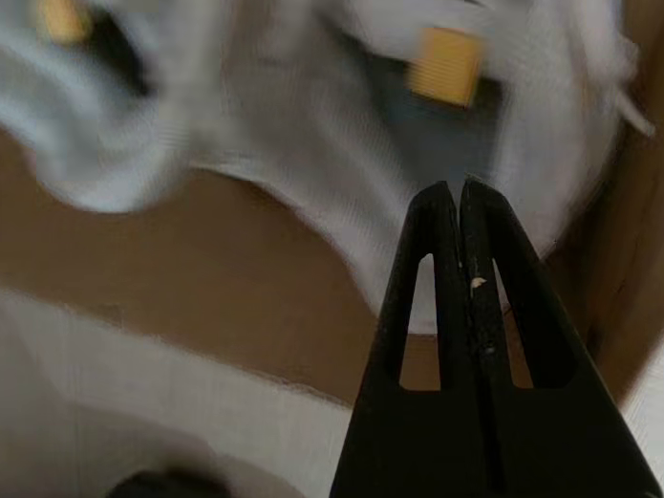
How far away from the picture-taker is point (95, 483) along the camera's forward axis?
1.490ft

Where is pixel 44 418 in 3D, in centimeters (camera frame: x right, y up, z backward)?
(-18.8, -11.1, -43.6)

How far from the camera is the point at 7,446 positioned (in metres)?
0.467

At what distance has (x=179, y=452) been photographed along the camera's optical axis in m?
0.408

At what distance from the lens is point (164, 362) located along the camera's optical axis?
1.268ft

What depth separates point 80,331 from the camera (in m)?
0.393

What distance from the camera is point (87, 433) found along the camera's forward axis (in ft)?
1.407

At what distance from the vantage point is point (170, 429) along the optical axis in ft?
1.320

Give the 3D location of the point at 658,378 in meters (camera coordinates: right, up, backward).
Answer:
(0.163, -0.065, -0.293)

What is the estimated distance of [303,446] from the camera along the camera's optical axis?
0.382 meters

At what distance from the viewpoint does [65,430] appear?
1.430ft

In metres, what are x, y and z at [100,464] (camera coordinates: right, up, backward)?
(-0.153, -0.144, -0.440)
